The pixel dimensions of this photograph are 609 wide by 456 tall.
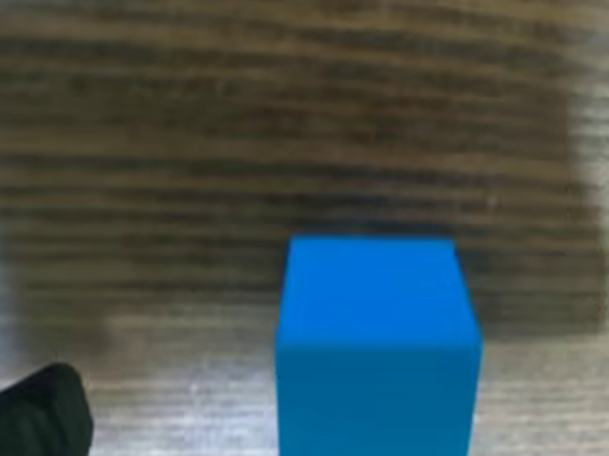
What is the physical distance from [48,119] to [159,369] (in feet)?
0.150

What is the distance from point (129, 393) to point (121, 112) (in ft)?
0.168

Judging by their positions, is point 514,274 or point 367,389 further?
point 514,274

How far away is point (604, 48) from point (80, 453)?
3.80 inches

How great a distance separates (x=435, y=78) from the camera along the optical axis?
90mm

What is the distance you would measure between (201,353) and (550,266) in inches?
2.38

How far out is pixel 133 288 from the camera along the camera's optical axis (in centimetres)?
10.8

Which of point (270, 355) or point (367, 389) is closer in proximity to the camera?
point (367, 389)

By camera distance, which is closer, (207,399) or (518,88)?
(518,88)

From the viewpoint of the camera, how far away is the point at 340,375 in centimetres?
8.1

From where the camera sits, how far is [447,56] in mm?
88

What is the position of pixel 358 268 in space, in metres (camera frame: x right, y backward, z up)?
(0.008, -0.094, -0.006)

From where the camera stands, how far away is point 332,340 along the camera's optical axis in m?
0.080

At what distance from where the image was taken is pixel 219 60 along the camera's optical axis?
0.296 ft

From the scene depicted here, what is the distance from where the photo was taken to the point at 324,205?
3.92 inches

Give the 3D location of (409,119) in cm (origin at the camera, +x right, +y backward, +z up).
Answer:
(1.5, -9.3, 1.6)

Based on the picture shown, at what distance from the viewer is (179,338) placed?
0.112 meters

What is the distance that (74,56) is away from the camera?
0.091 metres

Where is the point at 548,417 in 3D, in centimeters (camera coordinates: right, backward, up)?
(4.6, -11.8, -3.5)
